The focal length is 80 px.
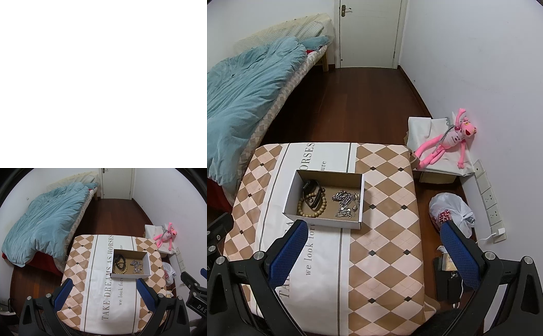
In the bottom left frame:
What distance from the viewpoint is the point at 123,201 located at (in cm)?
178.1

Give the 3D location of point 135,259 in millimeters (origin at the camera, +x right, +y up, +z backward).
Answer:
(170, -20, -411)

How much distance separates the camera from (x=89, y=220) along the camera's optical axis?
4.335 feet

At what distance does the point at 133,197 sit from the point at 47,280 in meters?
2.771

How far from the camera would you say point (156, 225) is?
1.014 metres

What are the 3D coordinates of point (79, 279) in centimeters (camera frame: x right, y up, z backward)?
(-12.0, -11.7, -36.9)

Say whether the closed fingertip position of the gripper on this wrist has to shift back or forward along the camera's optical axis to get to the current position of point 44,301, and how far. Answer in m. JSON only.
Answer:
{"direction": "back", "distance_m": 0.079}

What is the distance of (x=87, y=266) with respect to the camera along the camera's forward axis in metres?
0.404

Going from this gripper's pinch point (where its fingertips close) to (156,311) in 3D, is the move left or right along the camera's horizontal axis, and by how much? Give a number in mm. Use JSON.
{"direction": "right", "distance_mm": 44}

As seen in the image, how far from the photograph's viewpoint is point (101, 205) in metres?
1.661

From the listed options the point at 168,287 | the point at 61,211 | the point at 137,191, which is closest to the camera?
the point at 61,211

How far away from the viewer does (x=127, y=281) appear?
1.172 feet

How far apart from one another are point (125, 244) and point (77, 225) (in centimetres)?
45.1

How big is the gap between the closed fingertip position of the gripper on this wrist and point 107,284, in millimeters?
245

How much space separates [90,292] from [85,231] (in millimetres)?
1017

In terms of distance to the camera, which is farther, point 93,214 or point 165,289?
point 93,214

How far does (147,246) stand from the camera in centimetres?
45.5

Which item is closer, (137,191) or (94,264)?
(94,264)

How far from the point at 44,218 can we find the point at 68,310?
81.7 cm

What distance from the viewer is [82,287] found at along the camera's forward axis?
1.137 ft

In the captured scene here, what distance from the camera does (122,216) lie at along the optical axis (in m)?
1.362

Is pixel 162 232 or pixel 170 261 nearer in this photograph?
pixel 170 261

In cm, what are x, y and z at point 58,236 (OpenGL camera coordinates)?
(-26.4, 11.3, -39.8)

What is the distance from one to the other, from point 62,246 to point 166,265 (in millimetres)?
1014

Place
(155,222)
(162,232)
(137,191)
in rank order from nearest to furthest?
1. (162,232)
2. (155,222)
3. (137,191)

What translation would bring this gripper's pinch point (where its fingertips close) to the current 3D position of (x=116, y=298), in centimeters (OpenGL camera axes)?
(5.5, -15.9, -18.8)

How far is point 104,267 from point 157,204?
127.9cm
